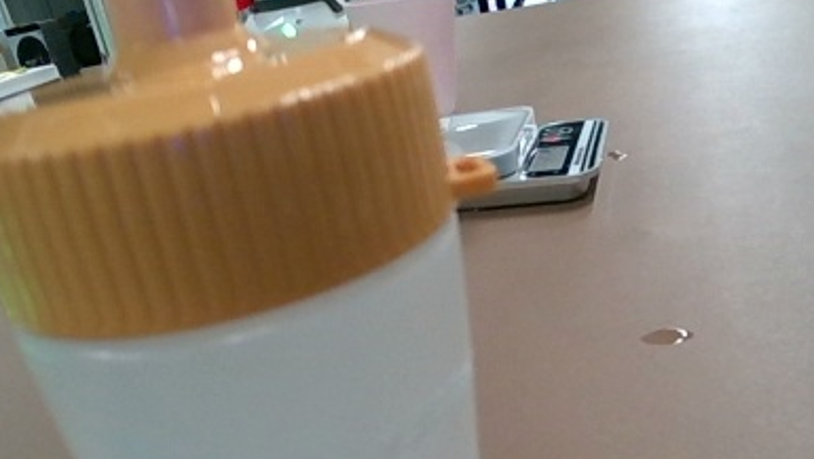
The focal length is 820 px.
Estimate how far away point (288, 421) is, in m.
0.079
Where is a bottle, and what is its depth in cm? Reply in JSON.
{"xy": [216, 235], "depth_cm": 6.9}
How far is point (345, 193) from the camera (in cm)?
7.3
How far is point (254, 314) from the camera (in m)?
0.073
